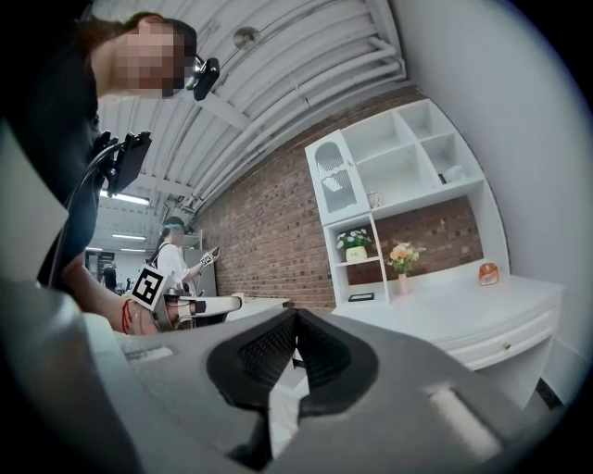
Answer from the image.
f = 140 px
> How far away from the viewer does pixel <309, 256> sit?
around 1.249 m
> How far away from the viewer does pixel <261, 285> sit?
around 1.539 m
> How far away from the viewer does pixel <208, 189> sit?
around 2.093 m
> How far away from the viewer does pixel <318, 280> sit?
around 1.183 m
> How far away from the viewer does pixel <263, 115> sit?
around 1.168 m
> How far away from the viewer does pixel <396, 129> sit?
around 0.727 m
